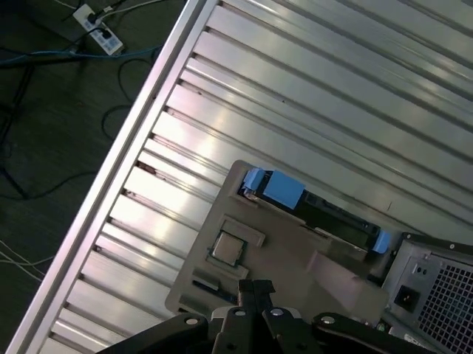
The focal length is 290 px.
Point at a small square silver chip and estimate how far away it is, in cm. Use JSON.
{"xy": [228, 248], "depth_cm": 35.8}
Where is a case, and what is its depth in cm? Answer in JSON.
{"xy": [436, 288], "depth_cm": 30.7}
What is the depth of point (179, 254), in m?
0.37
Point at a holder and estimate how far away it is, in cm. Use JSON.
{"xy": [281, 251], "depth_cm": 36.8}
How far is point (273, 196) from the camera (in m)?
0.22
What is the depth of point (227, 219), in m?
0.36
